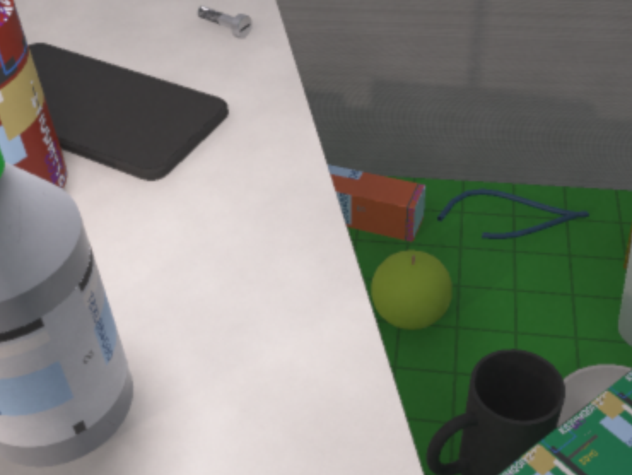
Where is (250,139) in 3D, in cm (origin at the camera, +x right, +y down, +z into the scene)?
(-3.7, -5.5, 48.5)

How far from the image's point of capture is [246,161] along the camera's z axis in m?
0.470

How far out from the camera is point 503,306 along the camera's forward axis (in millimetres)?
808

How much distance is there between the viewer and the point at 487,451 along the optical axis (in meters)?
0.627

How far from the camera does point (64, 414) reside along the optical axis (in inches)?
12.50

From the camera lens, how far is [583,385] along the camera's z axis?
72.3 centimetres

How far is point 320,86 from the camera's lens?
1.240 metres

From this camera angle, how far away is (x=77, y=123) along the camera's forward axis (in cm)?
48.8

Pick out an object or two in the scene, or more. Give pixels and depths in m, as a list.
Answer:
- phone (123, 113): 0.494 m
- bottle (9, 296): 0.272 m

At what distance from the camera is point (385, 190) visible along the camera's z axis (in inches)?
33.98
